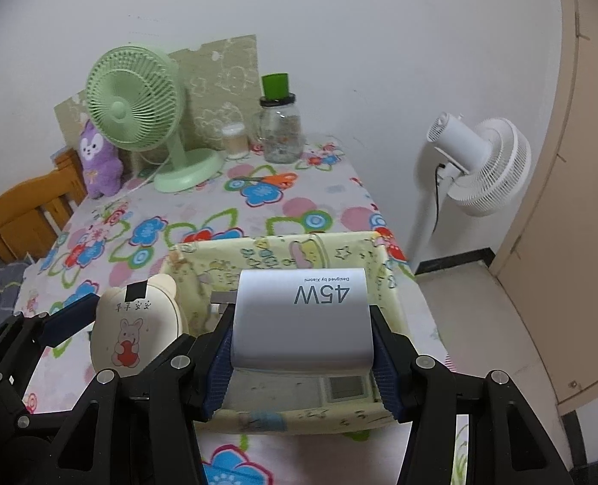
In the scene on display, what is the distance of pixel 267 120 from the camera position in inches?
18.84

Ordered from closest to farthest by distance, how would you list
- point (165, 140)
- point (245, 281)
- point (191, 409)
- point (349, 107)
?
point (191, 409)
point (245, 281)
point (165, 140)
point (349, 107)

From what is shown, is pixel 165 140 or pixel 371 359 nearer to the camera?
pixel 371 359

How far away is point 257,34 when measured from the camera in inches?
17.65

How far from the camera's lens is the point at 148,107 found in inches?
13.40

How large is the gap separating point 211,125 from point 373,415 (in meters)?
0.660

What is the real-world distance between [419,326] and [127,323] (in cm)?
27.0

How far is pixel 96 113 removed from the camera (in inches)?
13.18

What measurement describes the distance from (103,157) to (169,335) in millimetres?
603

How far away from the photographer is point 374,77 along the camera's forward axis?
1.785ft

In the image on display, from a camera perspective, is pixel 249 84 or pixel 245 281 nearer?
pixel 245 281

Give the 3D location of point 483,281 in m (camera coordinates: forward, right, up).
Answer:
(1.101, 0.945, -0.199)

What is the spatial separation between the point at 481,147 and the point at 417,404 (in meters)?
0.657

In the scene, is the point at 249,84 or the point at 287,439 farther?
the point at 249,84

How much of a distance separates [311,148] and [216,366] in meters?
0.570

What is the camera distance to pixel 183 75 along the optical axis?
1.592 ft

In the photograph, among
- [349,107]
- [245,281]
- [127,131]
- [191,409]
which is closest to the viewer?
[191,409]

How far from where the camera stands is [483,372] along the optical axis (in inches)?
31.34

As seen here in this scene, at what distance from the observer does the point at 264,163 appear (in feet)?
1.794

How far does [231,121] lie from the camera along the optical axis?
0.589 metres

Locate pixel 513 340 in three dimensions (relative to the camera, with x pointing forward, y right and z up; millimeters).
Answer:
(849, 986, -451)

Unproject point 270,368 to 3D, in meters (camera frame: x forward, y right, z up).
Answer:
(0.093, -0.011, -0.048)

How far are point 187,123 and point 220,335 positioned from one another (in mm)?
636
